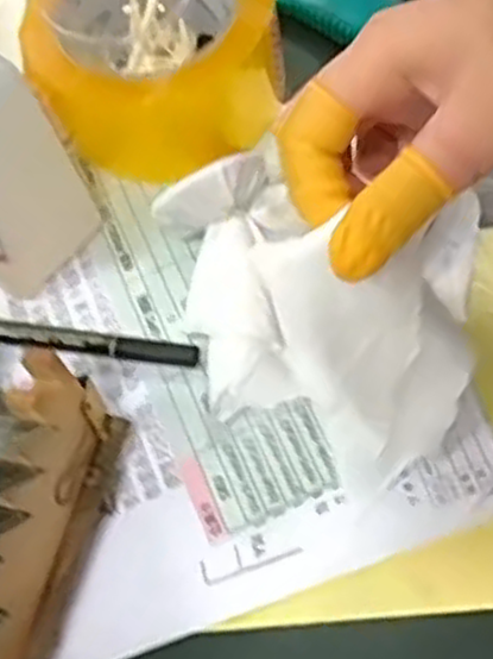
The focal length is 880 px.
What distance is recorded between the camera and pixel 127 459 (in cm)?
34.8

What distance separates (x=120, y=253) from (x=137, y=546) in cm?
12.9

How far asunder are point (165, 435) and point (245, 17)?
18.0 cm

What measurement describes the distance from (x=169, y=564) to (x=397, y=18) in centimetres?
20.4

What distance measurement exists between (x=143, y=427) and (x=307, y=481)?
0.07m

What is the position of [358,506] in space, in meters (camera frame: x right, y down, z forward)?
(0.041, 0.065, 0.324)

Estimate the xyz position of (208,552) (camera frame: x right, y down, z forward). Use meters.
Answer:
(-0.013, 0.081, 0.325)

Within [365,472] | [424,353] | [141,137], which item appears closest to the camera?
[424,353]

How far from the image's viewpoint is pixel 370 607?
30.8 centimetres

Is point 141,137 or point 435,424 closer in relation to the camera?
point 435,424

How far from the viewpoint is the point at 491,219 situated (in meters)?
0.37

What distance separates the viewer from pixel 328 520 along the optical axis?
324mm

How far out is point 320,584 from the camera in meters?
0.31

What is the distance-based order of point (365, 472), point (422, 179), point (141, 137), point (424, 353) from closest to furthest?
1. point (422, 179)
2. point (424, 353)
3. point (365, 472)
4. point (141, 137)

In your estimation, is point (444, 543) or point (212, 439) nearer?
point (444, 543)

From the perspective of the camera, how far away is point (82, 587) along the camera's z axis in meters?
0.33

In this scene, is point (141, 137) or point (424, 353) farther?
point (141, 137)

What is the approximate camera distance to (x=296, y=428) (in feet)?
1.12

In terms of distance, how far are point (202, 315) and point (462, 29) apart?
15.2 centimetres

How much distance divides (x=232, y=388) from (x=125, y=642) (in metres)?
0.10

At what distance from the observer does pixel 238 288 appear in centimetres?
34.7

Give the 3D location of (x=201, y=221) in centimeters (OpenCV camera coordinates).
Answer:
(-1.8, -4.5, 36.5)

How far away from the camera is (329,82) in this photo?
0.27 meters
